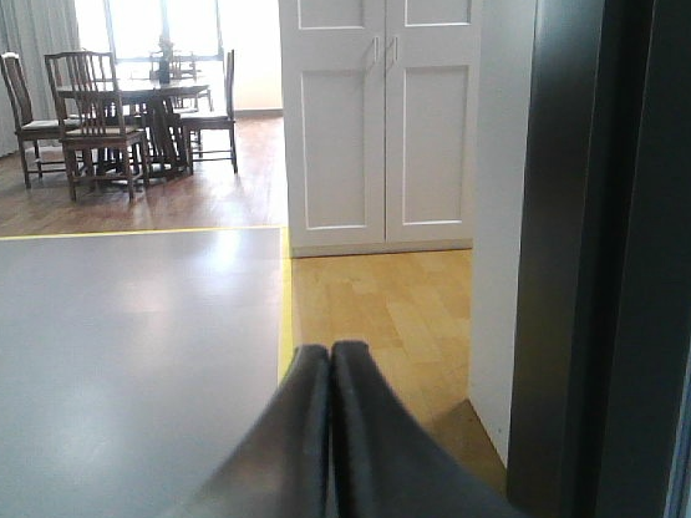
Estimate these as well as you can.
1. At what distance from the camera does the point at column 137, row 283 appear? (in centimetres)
262.1 cm
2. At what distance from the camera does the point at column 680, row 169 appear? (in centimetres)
30.9 cm
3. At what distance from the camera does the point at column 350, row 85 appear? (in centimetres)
247.0 cm
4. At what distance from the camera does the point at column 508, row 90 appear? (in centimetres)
125.6 cm
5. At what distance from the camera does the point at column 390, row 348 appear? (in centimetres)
196.4 cm
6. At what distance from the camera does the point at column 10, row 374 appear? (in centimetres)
190.3 cm
